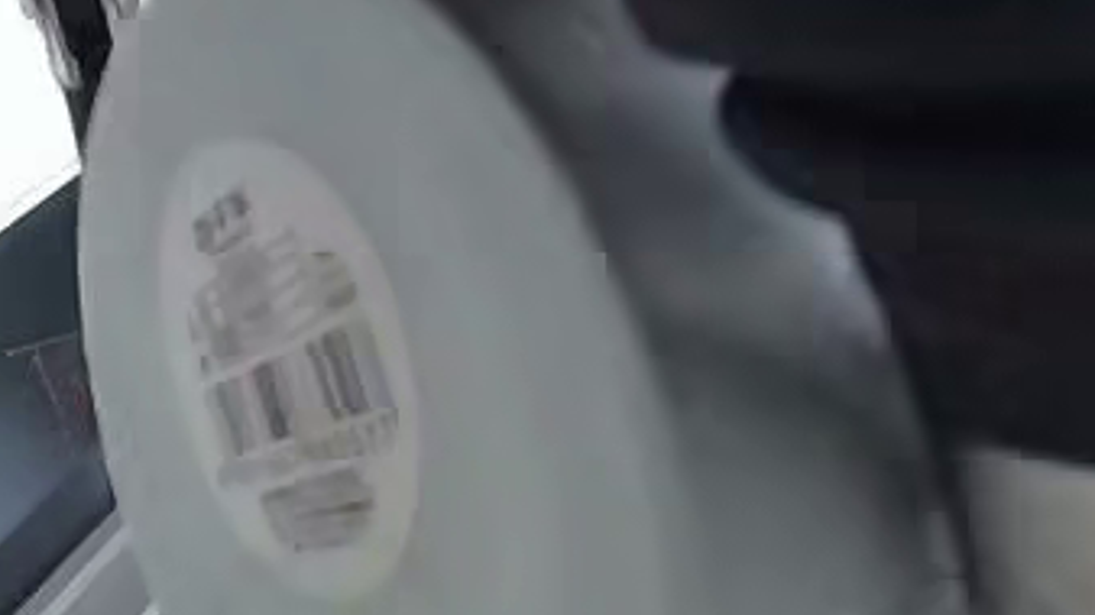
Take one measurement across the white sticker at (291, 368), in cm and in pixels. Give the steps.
Real size ≈ 4.6 cm
Opposite edges: (239, 145), (346, 598)
Apparent size = √((346 − 239)² + (598 − 145)²) = 465 px
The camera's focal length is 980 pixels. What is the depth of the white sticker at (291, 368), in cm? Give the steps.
Depth = focal length × real size / apparent size = 980 × 4.6 / 465 = 9.7 cm
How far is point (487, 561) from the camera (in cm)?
8.0
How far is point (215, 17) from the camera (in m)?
0.10
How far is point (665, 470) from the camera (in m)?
0.07
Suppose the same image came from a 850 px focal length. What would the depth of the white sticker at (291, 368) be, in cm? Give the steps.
Depth = focal length × real size / apparent size = 850 × 4.6 / 465 = 8.4 cm
